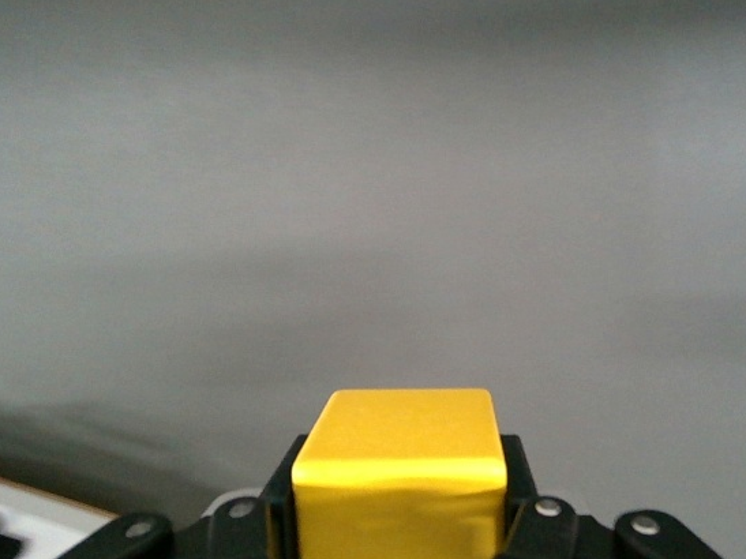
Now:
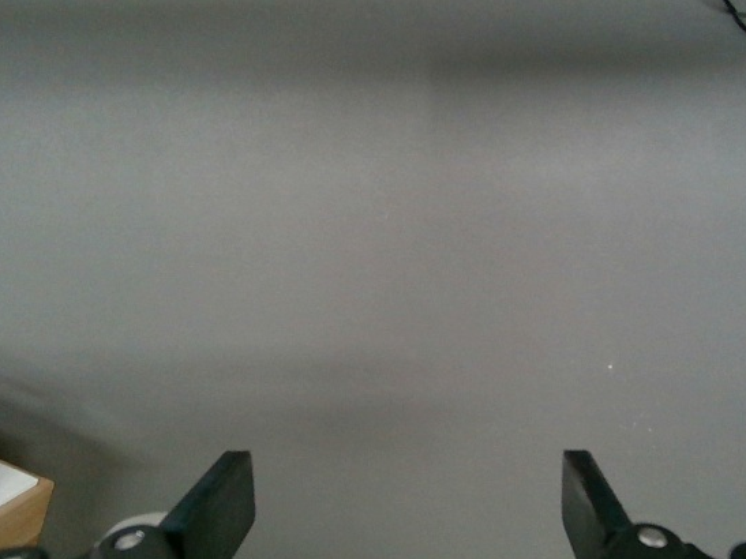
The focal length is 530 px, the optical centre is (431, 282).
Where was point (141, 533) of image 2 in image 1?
on the gripper
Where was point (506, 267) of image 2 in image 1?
out of view
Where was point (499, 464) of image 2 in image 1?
[733, 498]
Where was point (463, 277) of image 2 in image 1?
[701, 286]
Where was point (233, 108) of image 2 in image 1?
[390, 83]
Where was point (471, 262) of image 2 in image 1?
[713, 267]
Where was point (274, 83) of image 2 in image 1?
[447, 45]
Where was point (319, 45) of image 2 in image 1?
out of view
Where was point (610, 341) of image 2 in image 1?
out of view
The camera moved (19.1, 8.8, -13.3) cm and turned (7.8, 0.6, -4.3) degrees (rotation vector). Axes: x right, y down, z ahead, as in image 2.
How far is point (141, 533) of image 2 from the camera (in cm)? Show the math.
Match in image 1: it moves with the camera, so can't triangulate
Depth ≈ 10.8 cm
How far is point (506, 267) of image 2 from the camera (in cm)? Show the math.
Match in image 1: out of view, so can't triangulate
Depth ≈ 57.7 cm
